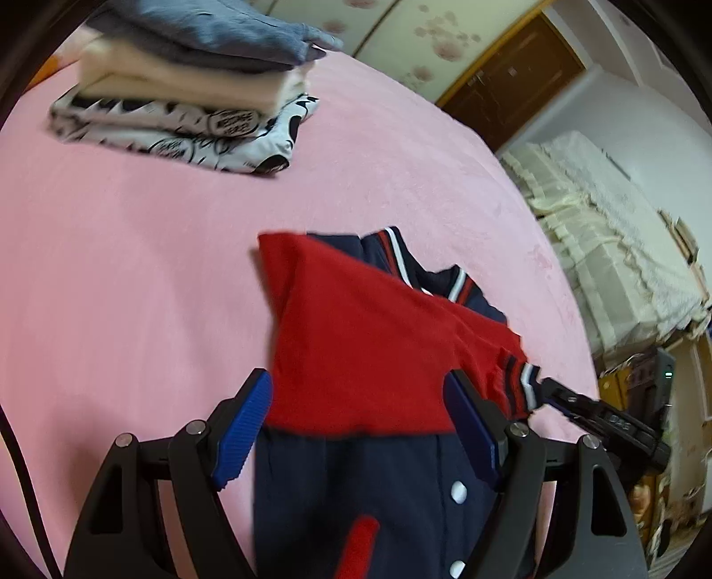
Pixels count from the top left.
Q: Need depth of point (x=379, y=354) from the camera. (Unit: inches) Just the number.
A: 7.3
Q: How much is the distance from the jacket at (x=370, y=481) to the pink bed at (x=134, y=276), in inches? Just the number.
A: 8.0
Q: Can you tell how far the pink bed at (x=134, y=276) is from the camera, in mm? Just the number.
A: 138
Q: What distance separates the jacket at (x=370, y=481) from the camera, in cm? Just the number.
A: 14.8
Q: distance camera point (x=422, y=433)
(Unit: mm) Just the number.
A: 184
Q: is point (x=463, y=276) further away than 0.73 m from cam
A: no
